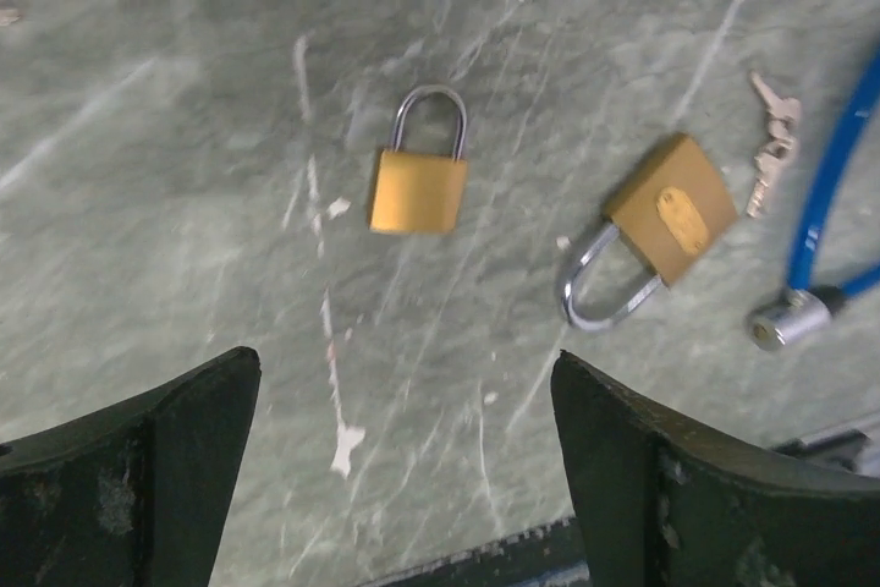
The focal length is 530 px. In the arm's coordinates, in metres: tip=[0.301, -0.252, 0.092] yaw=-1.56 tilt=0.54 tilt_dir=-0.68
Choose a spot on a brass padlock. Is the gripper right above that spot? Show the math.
Brass padlock: at (421, 180)
Where the gripper would land: (339, 248)
Offset right in the image: about 0.031 m
Offset up in the image: about 0.030 m
Image right, in the arm's axes = (cos(yaw), sin(yaw)) = (cos(-1.56), sin(-1.56)) = (0.011, -1.000)
Image up, in the arm's axes = (-sin(yaw), cos(yaw)) = (1.000, 0.011)
Move = offset right * image right + offset up * image up = 0.031 * (0.011, -1.000) + 0.030 * (1.000, 0.011) = (0.030, -0.031) m
New position = tip + move = (0.301, -0.252) + (0.030, -0.031) = (0.331, -0.283) m
Length of the move = sqrt(0.030^2 + (-0.031)^2) = 0.043 m
Lined up (within 0.02 m)? 0.043 >= 0.02, so no
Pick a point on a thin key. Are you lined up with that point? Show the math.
Thin key: at (784, 107)
Where the gripper would land: (339, 248)
Offset right in the image: about 0.227 m
Offset up in the image: about 0.050 m
Image right, in the arm's axes = (cos(yaw), sin(yaw)) = (cos(-1.56), sin(-1.56)) = (0.011, -1.000)
Image up, in the arm's axes = (-sin(yaw), cos(yaw)) = (1.000, 0.011)
Move = offset right * image right + offset up * image up = 0.227 * (0.011, -1.000) + 0.050 * (1.000, 0.011) = (0.052, -0.226) m
New position = tip + move = (0.301, -0.252) + (0.052, -0.226) = (0.353, -0.478) m
Length of the move = sqrt(0.052^2 + (-0.226)^2) = 0.232 m
Lined up (within 0.02 m)? 0.232 >= 0.02, so no
